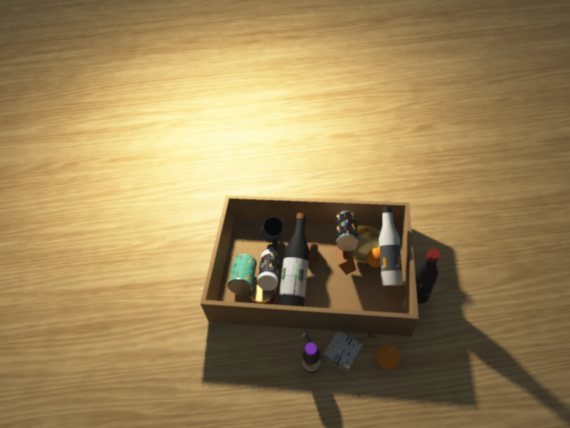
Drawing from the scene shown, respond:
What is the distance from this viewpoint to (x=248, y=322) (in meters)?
1.350

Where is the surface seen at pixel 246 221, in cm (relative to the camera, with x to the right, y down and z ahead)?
(-13.4, 2.6, 160.1)

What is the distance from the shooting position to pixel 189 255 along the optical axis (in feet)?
5.023

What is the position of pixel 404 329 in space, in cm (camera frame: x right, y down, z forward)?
(33.4, 32.2, 127.7)

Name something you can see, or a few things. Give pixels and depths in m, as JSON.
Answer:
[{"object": "mug", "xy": [273, 230], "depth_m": 1.510}, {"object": "can", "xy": [242, 274], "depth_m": 1.353}, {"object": "bottle", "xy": [390, 251], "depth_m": 1.322}]

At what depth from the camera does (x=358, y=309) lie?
137.1cm

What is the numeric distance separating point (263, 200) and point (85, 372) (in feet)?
2.414

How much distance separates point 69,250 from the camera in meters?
1.575

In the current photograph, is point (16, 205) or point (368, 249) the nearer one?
point (368, 249)

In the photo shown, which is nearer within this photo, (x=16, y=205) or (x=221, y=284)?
(x=221, y=284)

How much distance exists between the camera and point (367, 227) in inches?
58.70

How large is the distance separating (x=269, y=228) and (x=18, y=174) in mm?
1081

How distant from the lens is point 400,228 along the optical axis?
1.541m

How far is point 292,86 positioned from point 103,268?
1.125 m

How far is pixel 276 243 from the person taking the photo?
1432 mm

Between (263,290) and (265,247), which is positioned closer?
(263,290)

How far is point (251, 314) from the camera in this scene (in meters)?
1.308

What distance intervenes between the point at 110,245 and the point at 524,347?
133.1cm
